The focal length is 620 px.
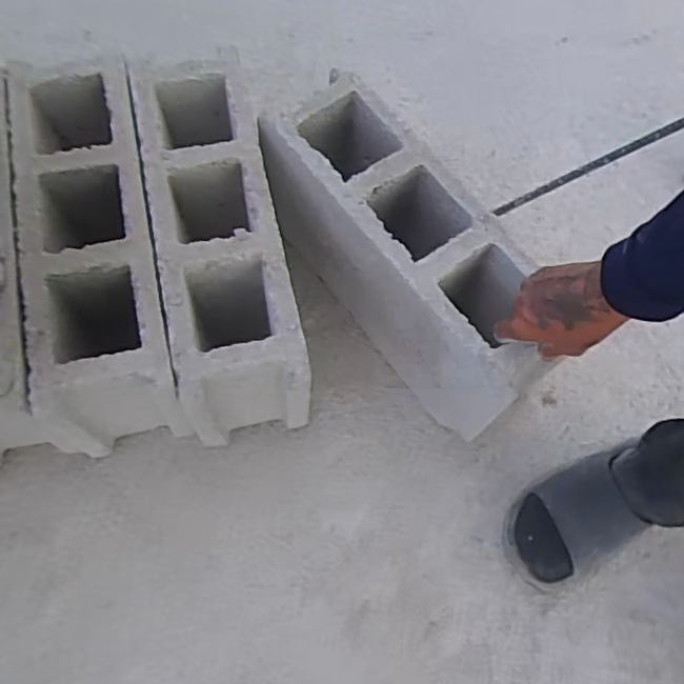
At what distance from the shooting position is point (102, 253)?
583 mm

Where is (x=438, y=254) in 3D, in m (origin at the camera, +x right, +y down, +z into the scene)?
(0.093, -0.085, 0.600)

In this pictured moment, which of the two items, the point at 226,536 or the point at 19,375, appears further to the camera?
the point at 226,536

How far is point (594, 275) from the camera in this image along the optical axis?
0.485 meters

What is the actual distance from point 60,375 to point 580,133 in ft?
2.527

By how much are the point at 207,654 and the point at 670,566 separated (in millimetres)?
522

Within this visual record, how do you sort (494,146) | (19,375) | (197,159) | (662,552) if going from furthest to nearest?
1. (494,146)
2. (662,552)
3. (197,159)
4. (19,375)

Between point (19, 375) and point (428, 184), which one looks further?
point (428, 184)

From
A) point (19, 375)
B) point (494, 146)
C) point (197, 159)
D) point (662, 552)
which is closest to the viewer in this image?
point (19, 375)

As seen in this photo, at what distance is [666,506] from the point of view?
2.065ft

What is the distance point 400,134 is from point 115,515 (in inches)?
20.25

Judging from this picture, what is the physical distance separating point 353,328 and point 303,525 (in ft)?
0.795

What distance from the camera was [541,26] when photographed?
0.970 m

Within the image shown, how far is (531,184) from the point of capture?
87.6 cm

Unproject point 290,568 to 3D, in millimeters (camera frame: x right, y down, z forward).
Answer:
(-56, 247, 676)

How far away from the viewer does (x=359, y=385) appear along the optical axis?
75.7 cm

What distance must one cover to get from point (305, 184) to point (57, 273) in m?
0.258

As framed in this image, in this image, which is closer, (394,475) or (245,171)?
(245,171)

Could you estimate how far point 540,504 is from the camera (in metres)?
0.677

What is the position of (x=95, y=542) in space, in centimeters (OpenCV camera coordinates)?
(-26.8, 21.8, 67.3)

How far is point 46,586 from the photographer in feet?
2.148

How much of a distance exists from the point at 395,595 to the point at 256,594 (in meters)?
0.150

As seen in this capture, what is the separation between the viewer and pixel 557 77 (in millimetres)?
949
